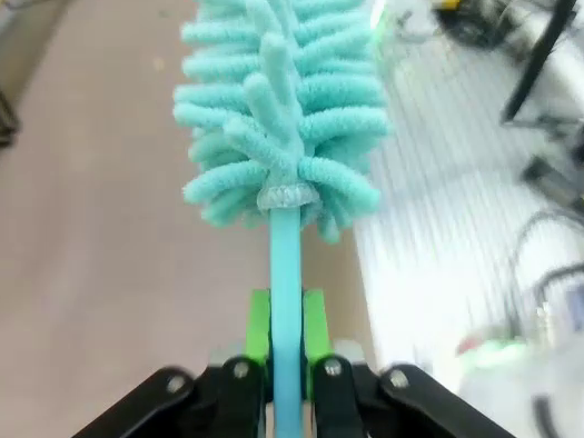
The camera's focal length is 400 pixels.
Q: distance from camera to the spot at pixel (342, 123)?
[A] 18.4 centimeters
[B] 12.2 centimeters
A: B
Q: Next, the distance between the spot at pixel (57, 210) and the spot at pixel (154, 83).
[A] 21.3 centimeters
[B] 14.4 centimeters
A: A
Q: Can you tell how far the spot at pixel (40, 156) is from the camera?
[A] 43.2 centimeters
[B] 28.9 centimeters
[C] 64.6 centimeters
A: A
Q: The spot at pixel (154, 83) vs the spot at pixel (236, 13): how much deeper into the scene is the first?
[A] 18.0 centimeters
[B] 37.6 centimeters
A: B
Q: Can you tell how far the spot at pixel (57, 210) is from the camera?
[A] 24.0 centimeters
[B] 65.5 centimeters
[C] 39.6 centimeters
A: C
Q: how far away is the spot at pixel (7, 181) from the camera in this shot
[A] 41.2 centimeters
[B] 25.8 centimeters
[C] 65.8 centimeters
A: A
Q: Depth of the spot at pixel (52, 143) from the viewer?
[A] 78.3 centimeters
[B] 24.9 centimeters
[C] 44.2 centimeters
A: C
